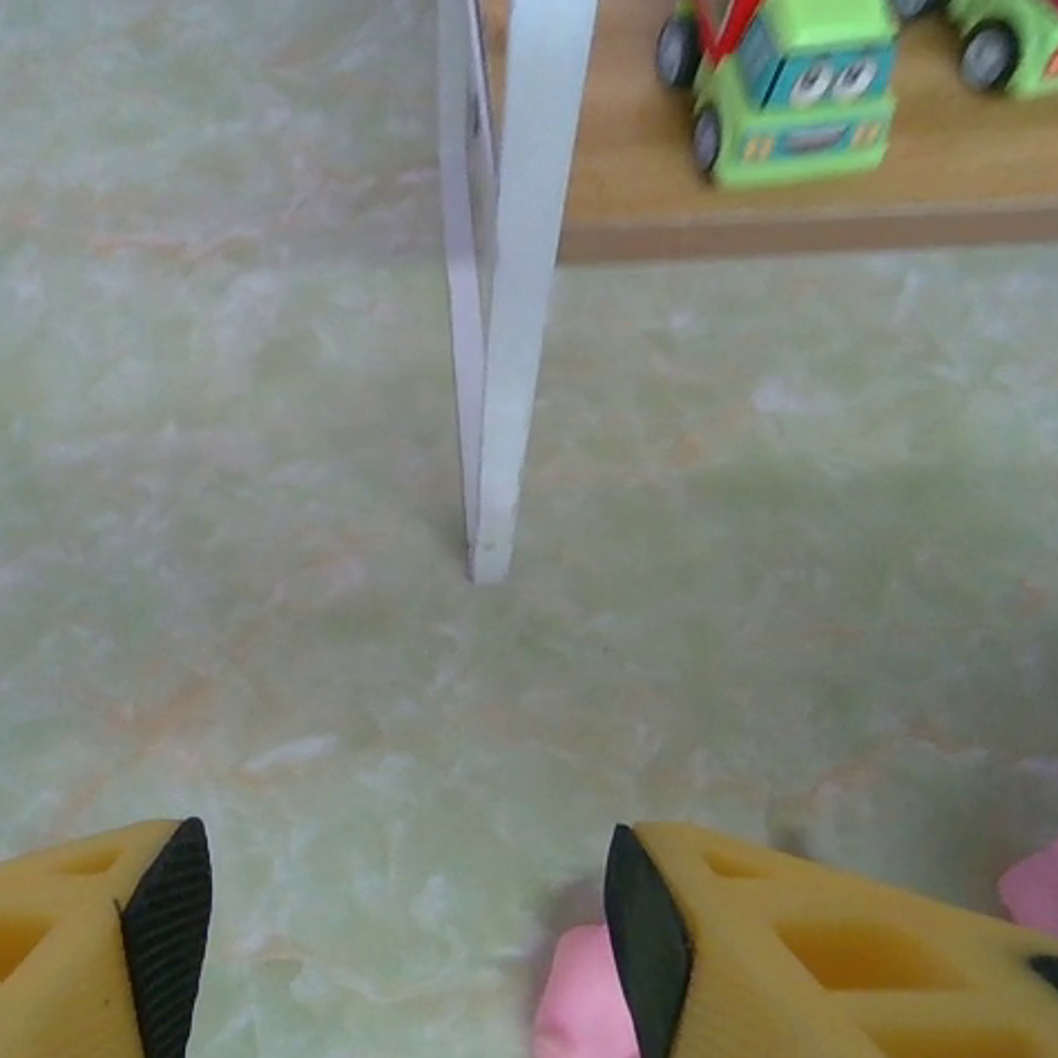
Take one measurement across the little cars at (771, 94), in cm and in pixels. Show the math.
True span: about 3.2 cm
Opposite edges: (695, 94), (893, 94)
Span in the image = 893 - 695 = 198 px
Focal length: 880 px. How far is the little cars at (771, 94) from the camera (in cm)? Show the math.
Depth = focal length * true span / span in the image = 880 * 3.2 / 198 = 14.2 cm
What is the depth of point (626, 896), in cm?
8.7
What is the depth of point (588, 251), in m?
0.165
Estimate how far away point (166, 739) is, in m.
0.283
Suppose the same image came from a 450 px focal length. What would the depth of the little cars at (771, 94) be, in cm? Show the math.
Depth = focal length * true span / span in the image = 450 * 3.2 / 198 = 7.3 cm
